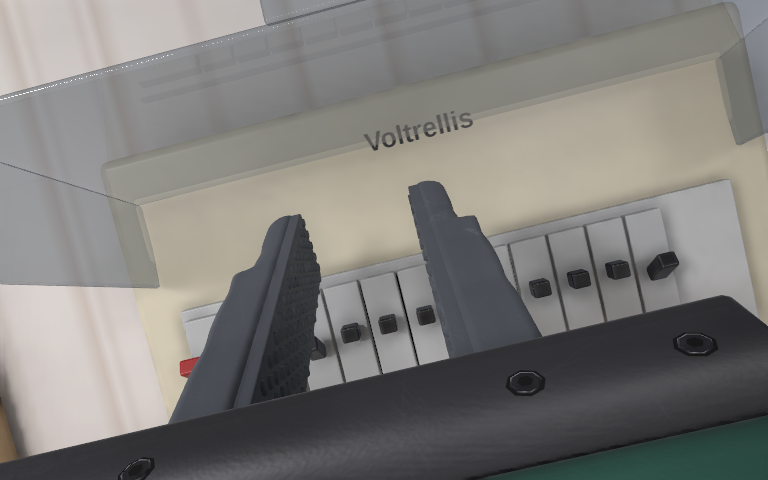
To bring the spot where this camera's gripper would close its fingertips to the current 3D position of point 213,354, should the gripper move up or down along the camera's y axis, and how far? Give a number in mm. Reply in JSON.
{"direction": "down", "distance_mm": 26}

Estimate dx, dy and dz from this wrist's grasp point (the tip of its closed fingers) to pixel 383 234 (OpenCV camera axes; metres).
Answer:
(0.007, 0.000, 0.084)

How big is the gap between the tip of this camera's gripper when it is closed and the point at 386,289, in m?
0.078

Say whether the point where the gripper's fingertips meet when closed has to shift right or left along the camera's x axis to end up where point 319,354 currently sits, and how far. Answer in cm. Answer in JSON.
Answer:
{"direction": "left", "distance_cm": 2.3}

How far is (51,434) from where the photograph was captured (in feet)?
1.179

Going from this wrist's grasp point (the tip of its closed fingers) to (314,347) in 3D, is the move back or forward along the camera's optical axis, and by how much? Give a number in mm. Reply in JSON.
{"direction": "forward", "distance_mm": 60}

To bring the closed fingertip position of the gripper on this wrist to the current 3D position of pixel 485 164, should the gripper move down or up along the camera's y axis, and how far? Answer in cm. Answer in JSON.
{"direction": "up", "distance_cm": 3.4}

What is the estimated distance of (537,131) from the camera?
26.3 centimetres

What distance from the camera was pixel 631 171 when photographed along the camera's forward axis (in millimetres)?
263

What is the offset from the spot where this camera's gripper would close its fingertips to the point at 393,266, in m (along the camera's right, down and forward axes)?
(0.012, 0.016, 0.079)

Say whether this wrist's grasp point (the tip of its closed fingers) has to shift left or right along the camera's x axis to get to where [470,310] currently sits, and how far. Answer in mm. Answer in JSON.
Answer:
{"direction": "right", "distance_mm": 23}

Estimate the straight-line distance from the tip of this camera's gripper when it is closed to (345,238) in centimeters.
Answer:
8.5

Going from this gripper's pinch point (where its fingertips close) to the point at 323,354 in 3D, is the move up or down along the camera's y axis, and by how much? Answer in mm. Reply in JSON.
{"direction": "down", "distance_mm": 56}

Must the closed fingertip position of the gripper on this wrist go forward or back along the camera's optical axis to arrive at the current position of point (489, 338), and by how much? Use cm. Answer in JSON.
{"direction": "back", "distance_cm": 9.1}

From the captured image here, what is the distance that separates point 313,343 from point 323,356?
0.046 feet

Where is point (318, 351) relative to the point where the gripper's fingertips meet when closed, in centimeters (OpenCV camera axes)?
(-2.2, 5.3, 6.2)

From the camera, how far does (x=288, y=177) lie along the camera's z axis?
269mm

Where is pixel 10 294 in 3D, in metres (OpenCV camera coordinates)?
(-0.240, 0.035, 0.354)
